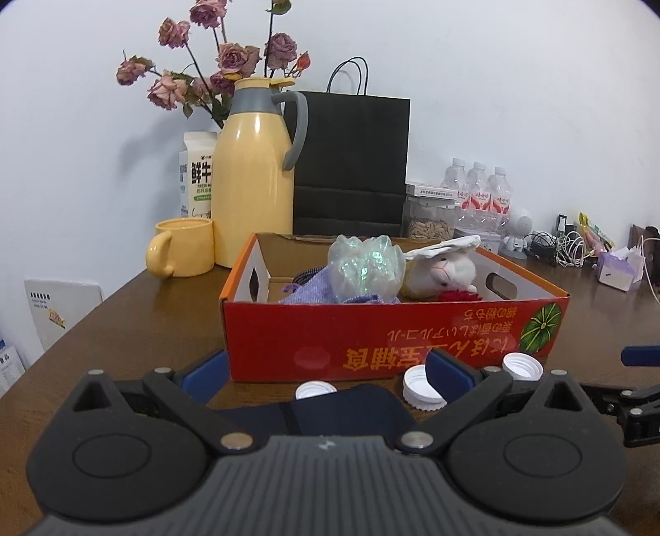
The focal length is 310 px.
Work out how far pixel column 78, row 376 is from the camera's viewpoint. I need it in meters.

0.19 m

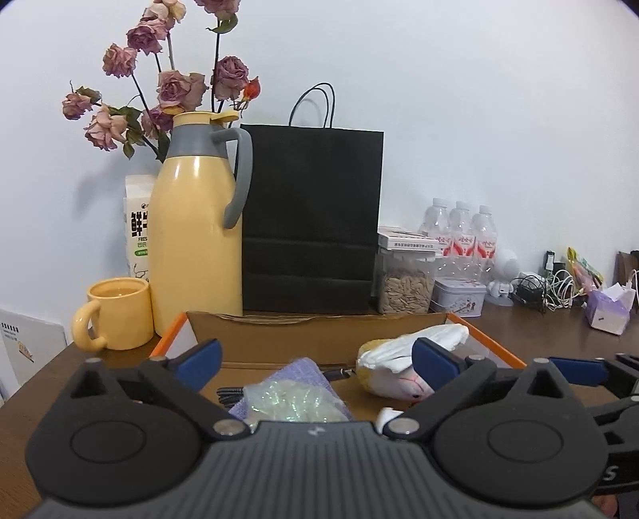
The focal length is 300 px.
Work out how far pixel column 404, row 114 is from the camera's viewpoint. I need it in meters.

0.57 m

